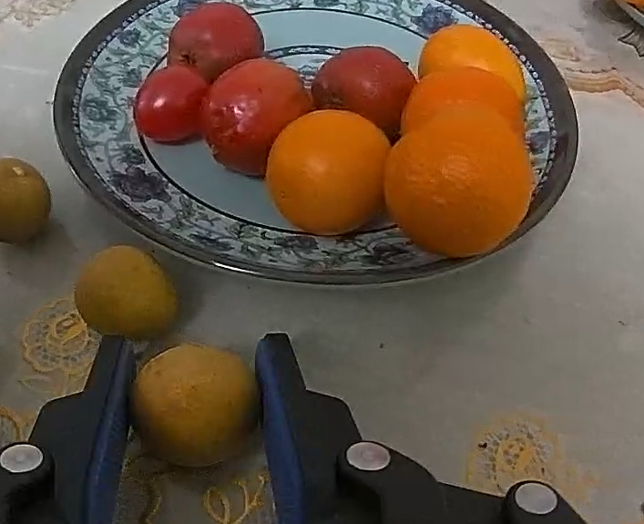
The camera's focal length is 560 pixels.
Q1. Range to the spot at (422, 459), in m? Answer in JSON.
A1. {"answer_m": 0.123}

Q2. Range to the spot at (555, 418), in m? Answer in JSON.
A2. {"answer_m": 0.131}

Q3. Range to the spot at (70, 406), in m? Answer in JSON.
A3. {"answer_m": 0.088}

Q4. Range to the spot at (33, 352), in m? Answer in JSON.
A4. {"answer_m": 0.130}

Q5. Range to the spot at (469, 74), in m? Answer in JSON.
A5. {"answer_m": 0.145}

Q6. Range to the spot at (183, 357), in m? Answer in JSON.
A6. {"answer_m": 0.108}

